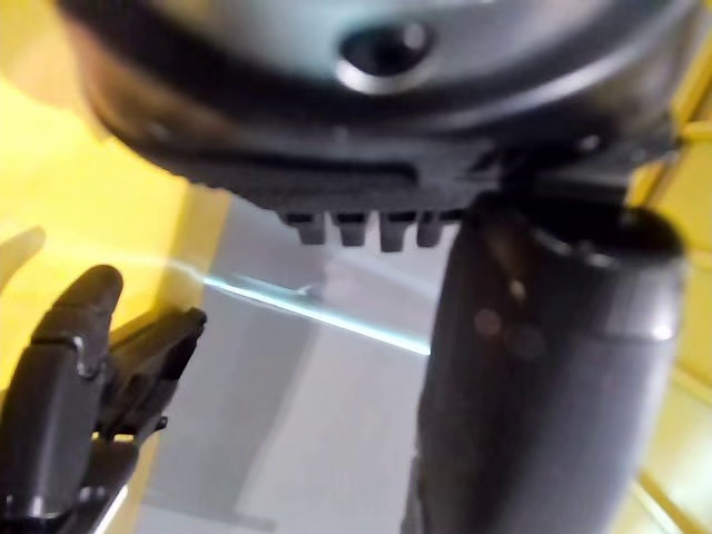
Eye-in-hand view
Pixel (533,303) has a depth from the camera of 2 in.
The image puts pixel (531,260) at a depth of 2 in.
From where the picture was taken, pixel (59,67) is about 6 in away.
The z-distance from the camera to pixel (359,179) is 2 in.
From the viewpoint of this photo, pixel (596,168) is 2 in away.
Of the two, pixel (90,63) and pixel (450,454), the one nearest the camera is pixel (90,63).
